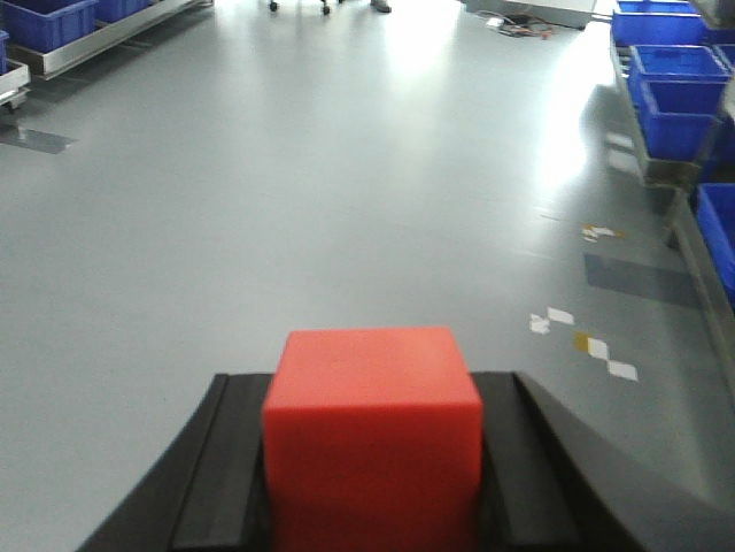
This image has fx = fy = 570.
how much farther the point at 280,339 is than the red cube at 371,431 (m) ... 1.40
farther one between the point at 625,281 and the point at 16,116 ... point at 16,116
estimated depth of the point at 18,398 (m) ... 1.28
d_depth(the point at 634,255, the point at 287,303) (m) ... 0.31
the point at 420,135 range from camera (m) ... 2.52
